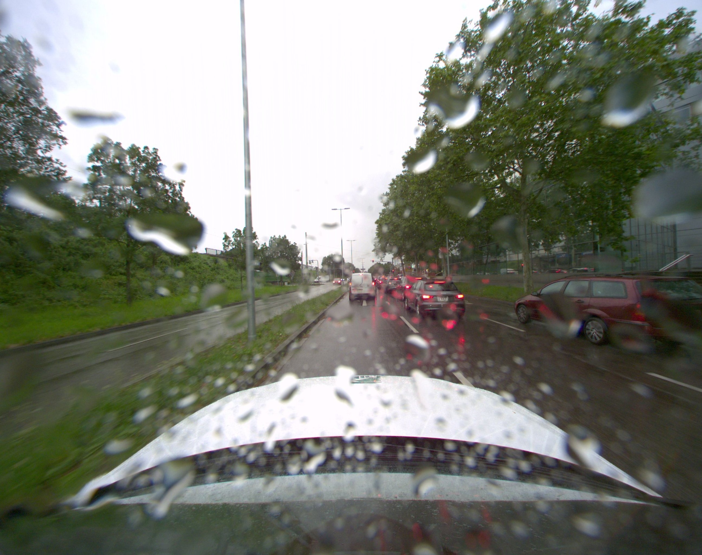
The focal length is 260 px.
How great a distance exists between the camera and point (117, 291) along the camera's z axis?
19.4 metres

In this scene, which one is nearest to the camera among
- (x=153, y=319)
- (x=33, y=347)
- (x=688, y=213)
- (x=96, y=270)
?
(x=33, y=347)

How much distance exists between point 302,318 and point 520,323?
681 cm

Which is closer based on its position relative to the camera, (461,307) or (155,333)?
(461,307)

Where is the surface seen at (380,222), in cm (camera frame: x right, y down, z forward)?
(302, -640, 3161)

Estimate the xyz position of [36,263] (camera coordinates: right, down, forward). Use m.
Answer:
(-20.59, -0.80, 16.95)

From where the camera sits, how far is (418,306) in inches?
377

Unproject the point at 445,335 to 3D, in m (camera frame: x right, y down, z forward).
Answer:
(3.10, 2.04, 9.10)

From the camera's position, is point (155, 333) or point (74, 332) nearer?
point (74, 332)

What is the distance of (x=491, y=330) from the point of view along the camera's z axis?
7.26 meters

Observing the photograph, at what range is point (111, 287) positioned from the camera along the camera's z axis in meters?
19.6

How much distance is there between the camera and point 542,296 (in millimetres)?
7428

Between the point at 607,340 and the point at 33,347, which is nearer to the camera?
the point at 607,340

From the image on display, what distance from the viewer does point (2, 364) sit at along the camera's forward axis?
727 cm

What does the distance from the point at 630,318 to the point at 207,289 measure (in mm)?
30616

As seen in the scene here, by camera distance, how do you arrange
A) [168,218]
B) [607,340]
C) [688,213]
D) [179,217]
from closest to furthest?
[607,340], [168,218], [179,217], [688,213]

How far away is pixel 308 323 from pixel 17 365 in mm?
8522

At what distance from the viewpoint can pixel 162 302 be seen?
18.1m

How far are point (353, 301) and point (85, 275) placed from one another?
18.8 metres

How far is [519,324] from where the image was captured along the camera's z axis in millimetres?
7930

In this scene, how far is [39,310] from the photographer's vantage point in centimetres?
1308

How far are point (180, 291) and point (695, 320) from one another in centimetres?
2859

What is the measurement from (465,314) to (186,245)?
54.2 ft
